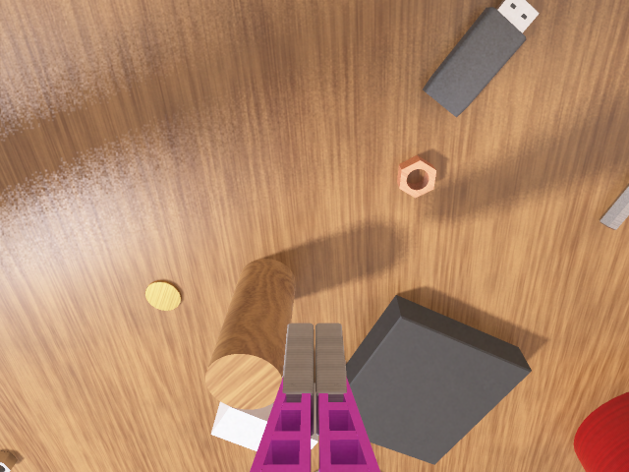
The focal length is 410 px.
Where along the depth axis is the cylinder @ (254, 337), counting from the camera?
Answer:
0.170 metres
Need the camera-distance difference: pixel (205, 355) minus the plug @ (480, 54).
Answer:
0.094 metres
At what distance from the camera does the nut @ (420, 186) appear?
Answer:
0.197 metres
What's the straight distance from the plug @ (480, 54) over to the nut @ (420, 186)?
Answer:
0.060 metres
